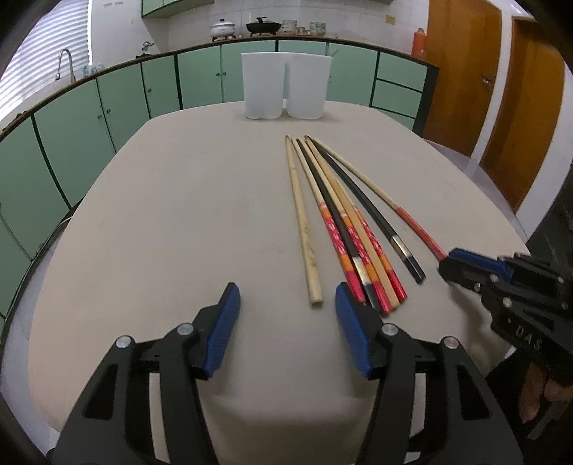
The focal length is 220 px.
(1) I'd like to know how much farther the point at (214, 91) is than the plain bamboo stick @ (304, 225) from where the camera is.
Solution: 135.8 cm.
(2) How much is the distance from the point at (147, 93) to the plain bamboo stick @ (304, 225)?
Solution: 185.9 cm.
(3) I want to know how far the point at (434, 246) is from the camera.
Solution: 15.3 cm.
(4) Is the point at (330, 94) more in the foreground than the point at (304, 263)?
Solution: No.
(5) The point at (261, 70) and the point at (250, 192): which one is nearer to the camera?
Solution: The point at (250, 192).
